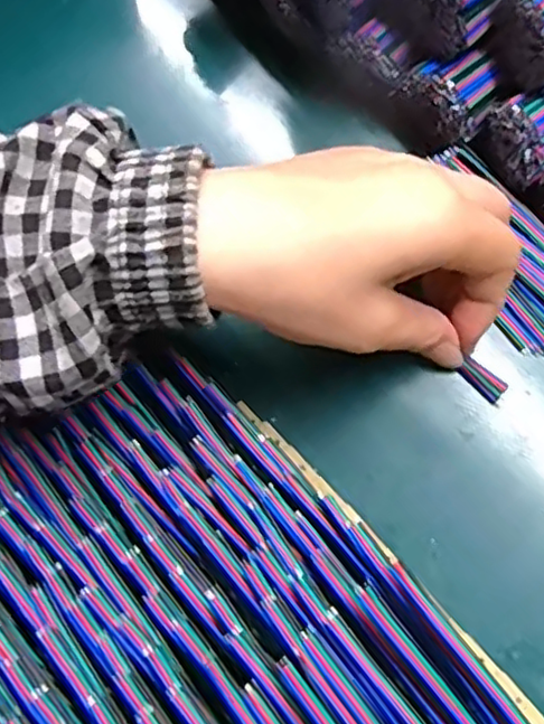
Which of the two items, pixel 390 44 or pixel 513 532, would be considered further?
pixel 390 44

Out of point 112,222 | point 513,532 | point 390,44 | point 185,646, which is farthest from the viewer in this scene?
point 390,44

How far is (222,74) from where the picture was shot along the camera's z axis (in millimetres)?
423

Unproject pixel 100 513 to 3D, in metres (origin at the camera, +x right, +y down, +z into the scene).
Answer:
(-0.060, 0.053, 0.262)

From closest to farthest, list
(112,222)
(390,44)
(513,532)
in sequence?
1. (112,222)
2. (513,532)
3. (390,44)

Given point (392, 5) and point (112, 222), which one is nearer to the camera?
point (112, 222)

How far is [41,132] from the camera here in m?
0.227

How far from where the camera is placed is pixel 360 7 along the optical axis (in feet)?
0.962

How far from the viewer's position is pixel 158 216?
0.208 m

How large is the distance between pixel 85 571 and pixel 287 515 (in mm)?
72

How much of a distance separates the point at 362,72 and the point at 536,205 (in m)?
0.097

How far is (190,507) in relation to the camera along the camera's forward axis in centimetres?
25.8

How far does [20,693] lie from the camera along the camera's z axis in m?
0.240

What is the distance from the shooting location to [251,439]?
25.7cm

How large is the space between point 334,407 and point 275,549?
71 millimetres

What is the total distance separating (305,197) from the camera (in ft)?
0.726

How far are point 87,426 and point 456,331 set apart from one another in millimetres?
145

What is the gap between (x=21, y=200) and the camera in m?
0.222

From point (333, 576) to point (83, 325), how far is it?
11.4cm

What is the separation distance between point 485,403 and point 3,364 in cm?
18.0

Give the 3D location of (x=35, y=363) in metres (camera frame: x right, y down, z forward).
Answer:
(-0.069, 0.000, 0.216)

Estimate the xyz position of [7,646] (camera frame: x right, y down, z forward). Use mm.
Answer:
(-87, 94, 249)

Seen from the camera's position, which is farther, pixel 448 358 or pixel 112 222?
pixel 448 358
